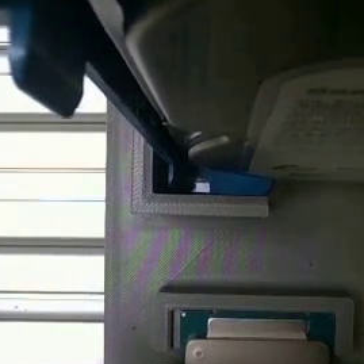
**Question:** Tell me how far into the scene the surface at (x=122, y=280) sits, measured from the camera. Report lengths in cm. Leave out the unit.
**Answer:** 16.5

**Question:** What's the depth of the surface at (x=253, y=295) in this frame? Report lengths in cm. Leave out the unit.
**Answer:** 15.4

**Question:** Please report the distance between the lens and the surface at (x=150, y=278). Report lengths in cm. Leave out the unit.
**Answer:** 16.4

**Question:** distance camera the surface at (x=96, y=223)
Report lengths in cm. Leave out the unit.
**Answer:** 17.4

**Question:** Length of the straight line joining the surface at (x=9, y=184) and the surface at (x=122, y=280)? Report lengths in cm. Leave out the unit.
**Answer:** 5.0

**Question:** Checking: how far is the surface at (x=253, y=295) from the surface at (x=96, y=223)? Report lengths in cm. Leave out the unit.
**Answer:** 5.6

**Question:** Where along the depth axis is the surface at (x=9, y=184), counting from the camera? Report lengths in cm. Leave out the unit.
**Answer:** 17.8

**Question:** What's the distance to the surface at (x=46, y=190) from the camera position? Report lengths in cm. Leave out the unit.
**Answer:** 17.6

